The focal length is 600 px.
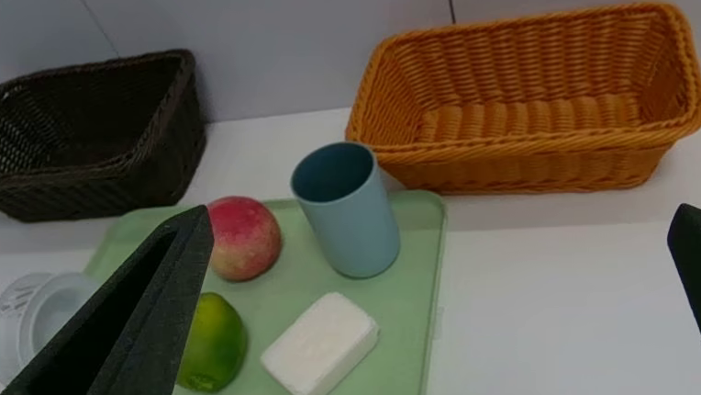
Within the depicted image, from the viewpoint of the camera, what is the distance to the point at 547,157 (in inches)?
18.90

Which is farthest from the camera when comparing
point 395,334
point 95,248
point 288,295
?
point 95,248

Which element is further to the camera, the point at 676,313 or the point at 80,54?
the point at 80,54

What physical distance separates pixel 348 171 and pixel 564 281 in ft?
0.65

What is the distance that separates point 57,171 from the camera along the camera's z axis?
618 mm

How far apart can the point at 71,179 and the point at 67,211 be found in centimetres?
10.2

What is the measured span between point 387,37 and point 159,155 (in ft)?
0.88

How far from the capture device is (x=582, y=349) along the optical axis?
0.41 m

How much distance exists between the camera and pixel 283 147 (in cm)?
69.6

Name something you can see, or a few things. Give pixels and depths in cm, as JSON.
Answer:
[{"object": "white spool container", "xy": [19, 325], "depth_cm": 46.5}, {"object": "green citrus", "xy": [220, 346], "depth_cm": 45.8}]

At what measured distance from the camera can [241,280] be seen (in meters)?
0.56

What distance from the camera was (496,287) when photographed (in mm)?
475

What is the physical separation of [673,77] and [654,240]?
0.14 meters

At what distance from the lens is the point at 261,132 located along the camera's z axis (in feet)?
2.40

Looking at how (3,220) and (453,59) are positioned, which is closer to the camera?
(453,59)

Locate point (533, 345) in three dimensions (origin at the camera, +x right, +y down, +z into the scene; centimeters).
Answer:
(13.7, 11.1, 42.9)

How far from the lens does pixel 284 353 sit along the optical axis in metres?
0.46

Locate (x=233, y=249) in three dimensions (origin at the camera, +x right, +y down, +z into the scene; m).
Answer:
(-0.101, 0.046, 0.525)
